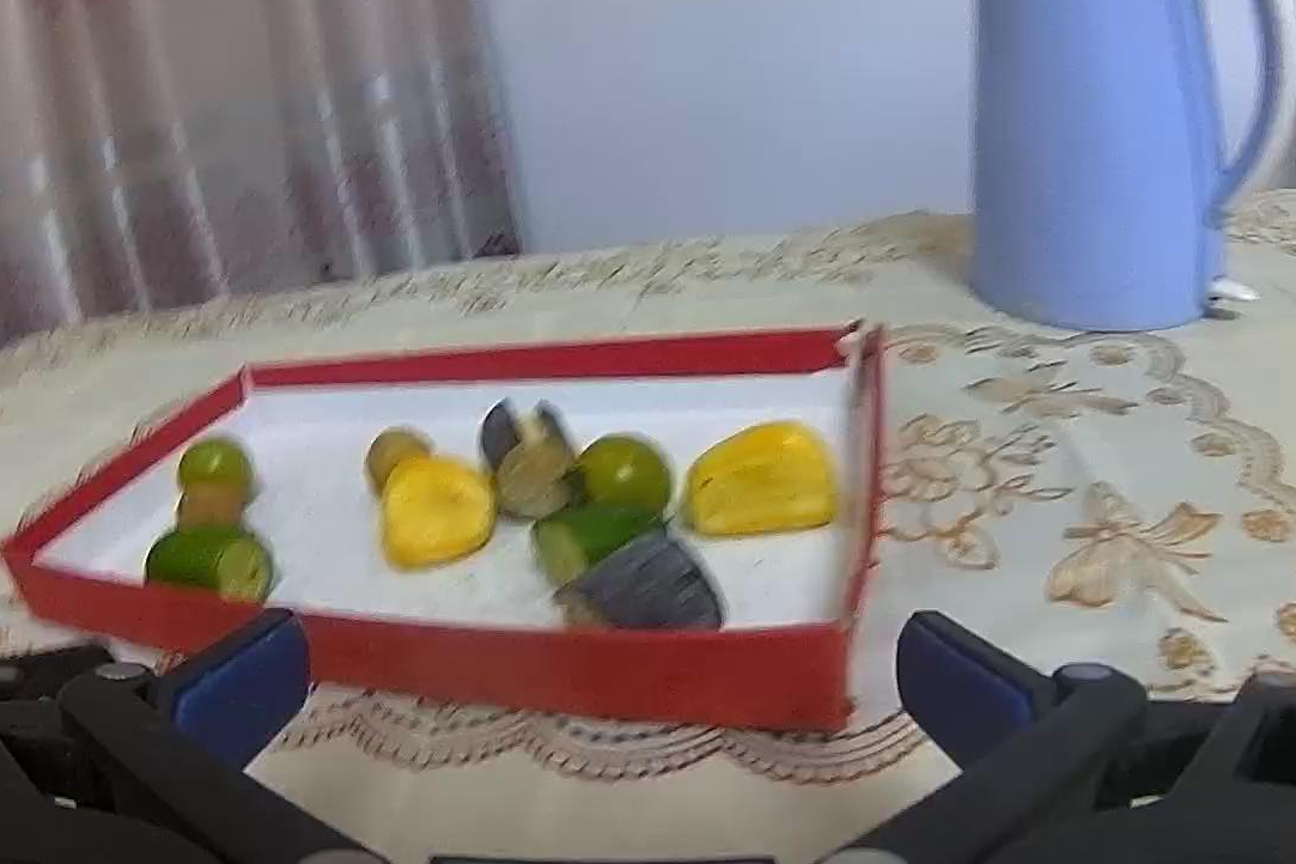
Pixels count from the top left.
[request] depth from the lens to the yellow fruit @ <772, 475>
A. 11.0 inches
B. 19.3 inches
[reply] A
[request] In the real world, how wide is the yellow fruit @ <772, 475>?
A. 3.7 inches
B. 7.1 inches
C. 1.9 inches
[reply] C
